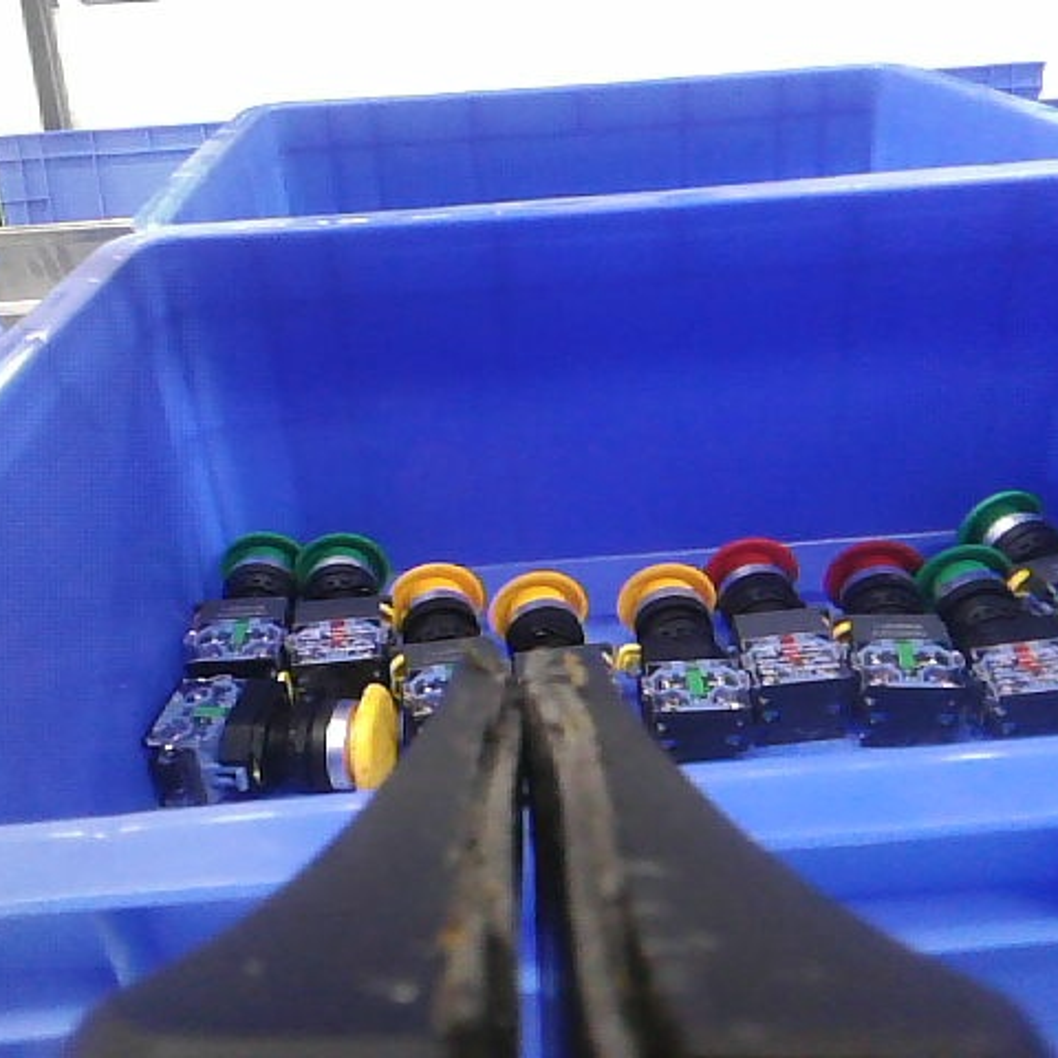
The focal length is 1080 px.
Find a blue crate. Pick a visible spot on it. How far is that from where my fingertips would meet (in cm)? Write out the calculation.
Where the fingertips would meet: pixel (515, 792), depth ~ 11.6 cm
Blue crate: pixel (294, 159), depth ~ 69.0 cm
Forward = object depth - fingertip depth = 69.0 - 11.6 = 57.4 cm
Right of the fingertips ~ -14.2 cm
Down from the fingertips ~ -23.8 cm
Total distance = sqrt(forward**2 + right**2 + down**2) = sqrt(57.4**2 + (-14.2)**2 + (-23.8)**2) = 63.7 cm
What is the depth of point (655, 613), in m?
0.402
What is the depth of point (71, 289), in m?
0.351
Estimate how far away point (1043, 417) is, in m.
0.461
